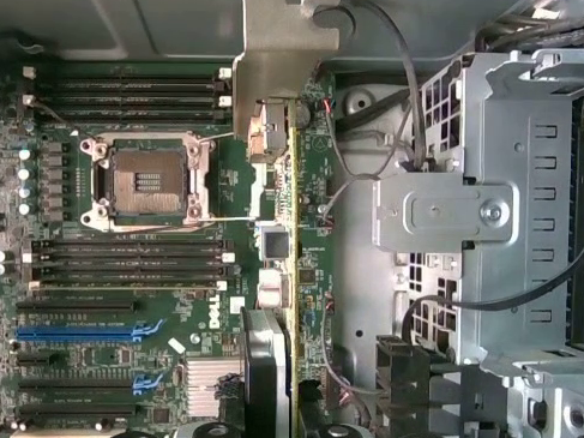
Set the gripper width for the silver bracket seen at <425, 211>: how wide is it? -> ~4.9 cm.
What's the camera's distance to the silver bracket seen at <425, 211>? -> ~28.8 cm.
